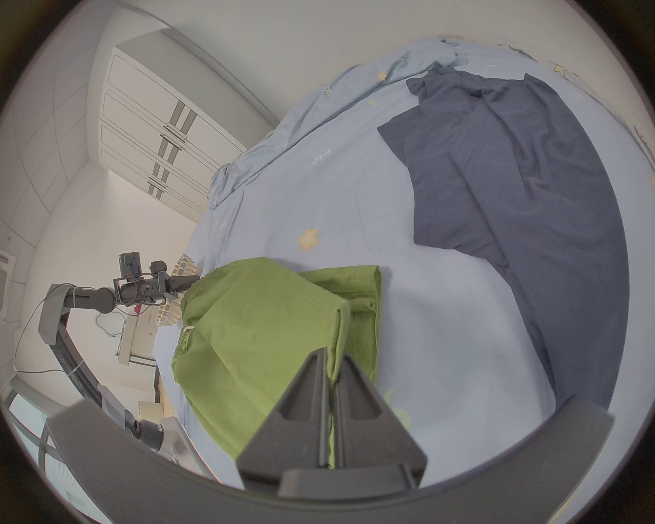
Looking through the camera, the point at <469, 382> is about 9 cm away.
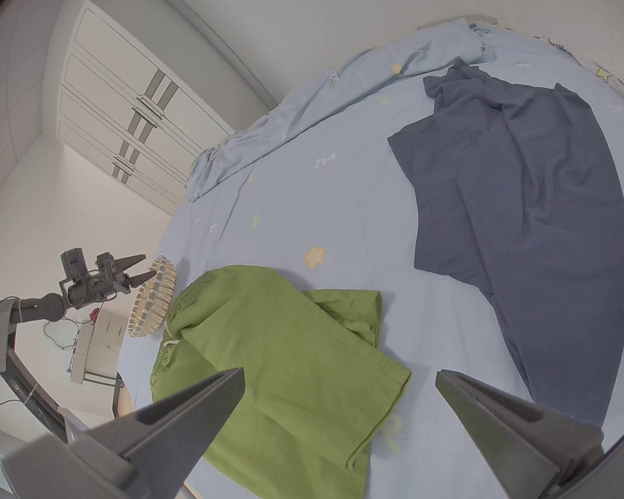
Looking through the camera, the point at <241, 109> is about 129 cm away.
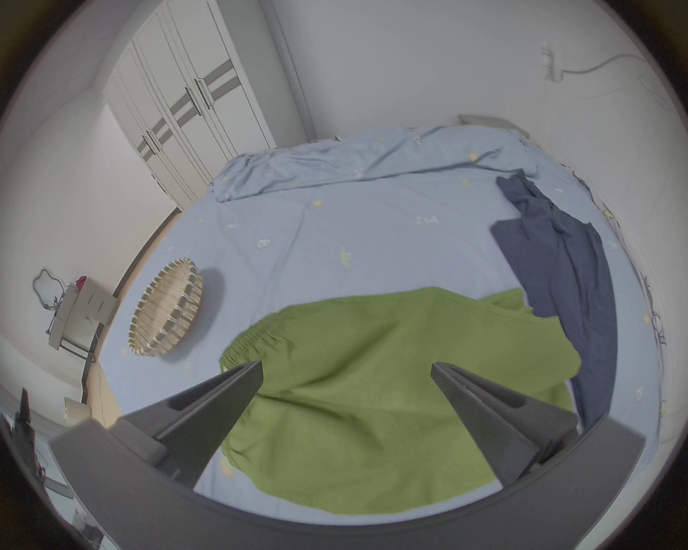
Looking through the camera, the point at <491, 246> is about 30 cm away.
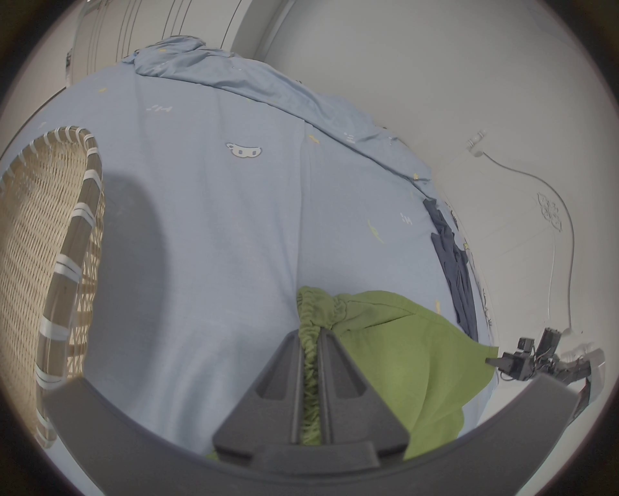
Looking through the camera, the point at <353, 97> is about 103 cm away.
